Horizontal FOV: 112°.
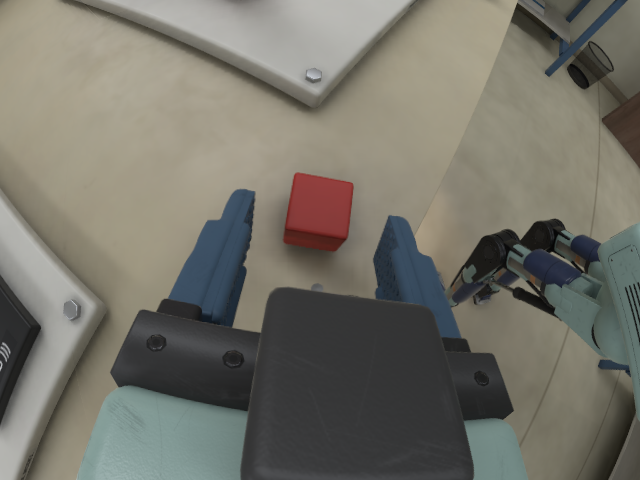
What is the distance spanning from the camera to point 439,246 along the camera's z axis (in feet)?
3.722

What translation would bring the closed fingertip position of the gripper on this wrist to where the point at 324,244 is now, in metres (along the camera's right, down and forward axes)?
(0.003, 0.009, 0.017)

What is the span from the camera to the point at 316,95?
19.8cm

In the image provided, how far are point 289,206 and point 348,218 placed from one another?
3.0 centimetres

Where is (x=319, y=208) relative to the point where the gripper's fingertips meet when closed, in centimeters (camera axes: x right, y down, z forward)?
(0.1, -0.9, 0.4)

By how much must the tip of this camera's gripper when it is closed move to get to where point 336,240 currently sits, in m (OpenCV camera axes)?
(0.009, 0.007, 0.006)

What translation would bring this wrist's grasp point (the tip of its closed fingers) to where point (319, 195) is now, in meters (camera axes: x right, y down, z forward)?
(0.001, -0.016, 0.006)

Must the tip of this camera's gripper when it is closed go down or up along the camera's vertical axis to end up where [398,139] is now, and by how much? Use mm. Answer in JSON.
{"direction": "up", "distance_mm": 64}

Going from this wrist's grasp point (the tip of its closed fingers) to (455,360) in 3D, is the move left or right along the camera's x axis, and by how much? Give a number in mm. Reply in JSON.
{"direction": "right", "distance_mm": 36}

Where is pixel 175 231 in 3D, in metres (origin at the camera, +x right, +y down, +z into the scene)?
(-0.085, -0.005, 0.181)

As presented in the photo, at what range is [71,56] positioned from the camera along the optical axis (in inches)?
7.87

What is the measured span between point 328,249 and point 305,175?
0.148 feet

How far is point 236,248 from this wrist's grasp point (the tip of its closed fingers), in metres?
0.055

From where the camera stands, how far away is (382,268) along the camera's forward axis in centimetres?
14.9

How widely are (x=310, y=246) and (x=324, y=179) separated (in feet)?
0.131

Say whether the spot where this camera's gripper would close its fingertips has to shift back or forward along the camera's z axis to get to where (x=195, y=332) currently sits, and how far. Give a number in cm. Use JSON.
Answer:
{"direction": "back", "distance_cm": 9.0}

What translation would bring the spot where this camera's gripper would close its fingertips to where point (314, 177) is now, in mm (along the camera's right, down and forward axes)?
(-2, -26, 8)

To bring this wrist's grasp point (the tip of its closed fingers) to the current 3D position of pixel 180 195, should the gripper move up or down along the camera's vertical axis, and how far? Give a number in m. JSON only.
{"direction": "up", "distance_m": 0.021}

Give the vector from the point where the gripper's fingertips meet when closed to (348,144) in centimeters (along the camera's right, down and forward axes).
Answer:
(2.0, -5.7, 5.2)

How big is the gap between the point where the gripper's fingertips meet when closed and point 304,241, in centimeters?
2.0
